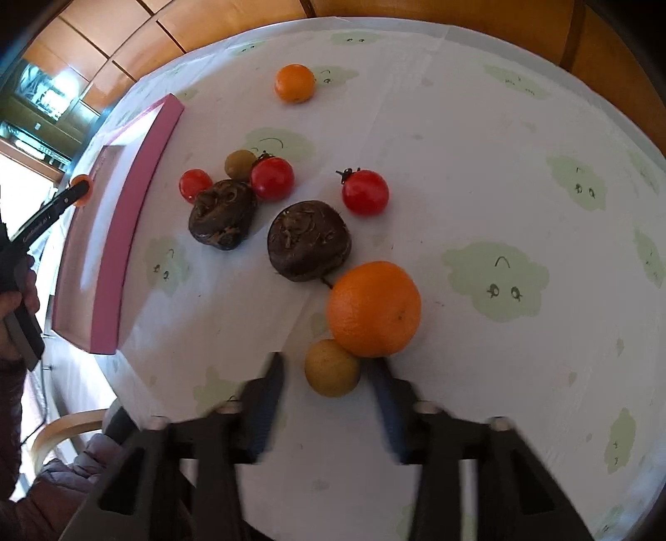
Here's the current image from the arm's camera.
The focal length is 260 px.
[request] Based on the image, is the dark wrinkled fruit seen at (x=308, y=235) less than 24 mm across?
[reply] no
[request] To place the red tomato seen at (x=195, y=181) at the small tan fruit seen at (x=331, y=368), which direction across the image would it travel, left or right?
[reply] right
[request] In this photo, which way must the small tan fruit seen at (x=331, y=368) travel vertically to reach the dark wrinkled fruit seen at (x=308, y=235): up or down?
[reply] up
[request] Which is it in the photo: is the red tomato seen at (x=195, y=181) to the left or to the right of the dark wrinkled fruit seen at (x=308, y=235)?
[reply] left
